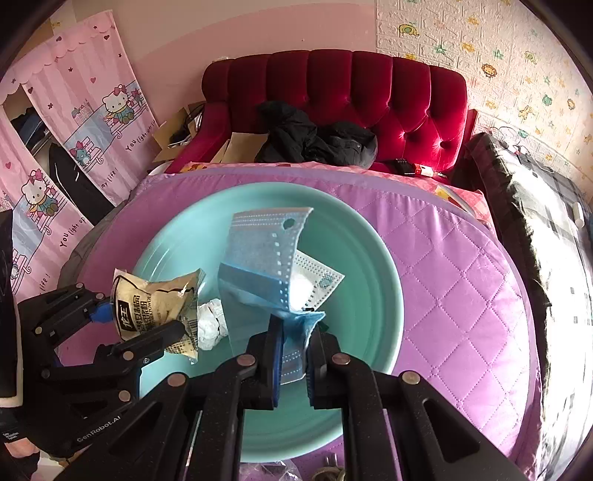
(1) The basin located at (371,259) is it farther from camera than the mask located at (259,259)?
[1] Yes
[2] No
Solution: 1
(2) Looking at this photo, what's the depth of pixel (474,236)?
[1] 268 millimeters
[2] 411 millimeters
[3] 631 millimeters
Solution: 1
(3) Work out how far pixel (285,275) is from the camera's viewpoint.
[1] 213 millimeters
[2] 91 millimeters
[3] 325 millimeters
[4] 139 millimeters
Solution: 2
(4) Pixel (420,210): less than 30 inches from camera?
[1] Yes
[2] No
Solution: 1
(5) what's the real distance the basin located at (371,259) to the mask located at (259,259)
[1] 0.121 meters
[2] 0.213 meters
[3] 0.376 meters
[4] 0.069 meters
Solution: 1
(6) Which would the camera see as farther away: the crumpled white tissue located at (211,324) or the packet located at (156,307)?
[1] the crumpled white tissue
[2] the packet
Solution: 1
